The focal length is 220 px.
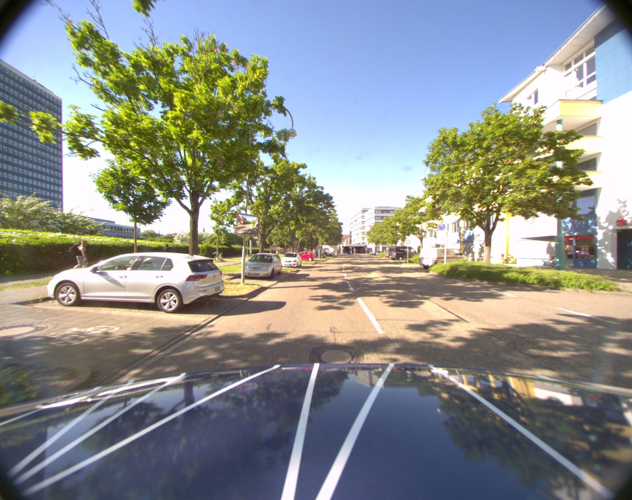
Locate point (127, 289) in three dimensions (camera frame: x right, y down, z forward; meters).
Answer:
(-4.64, 0.91, 5.43)

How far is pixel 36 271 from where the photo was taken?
10.9m

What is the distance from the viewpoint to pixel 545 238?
68.6ft

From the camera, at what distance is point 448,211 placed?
16583 millimetres

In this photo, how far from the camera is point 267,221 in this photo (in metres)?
17.8

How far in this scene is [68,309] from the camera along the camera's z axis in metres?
5.51

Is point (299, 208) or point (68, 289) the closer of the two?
point (68, 289)

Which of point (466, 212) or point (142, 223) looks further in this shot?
point (466, 212)

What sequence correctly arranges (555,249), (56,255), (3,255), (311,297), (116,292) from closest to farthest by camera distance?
(116,292), (311,297), (3,255), (56,255), (555,249)

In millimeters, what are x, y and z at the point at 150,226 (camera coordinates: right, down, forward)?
(-9526, -1469, 12707)

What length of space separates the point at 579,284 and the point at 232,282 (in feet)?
51.1

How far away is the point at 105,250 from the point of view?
14034mm

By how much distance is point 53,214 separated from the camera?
1012 inches

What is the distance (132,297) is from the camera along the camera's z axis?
17.8 ft

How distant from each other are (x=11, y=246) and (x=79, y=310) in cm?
852

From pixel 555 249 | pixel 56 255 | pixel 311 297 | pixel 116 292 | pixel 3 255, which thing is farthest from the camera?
pixel 555 249

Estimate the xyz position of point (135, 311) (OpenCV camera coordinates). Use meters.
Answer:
(-4.85, 1.58, 5.94)

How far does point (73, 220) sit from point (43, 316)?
34089mm

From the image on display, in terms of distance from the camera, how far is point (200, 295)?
5614mm

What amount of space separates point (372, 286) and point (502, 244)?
22.3 meters

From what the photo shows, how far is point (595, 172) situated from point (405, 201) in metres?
15.9

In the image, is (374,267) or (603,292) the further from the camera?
(374,267)

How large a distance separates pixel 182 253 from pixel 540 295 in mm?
25854
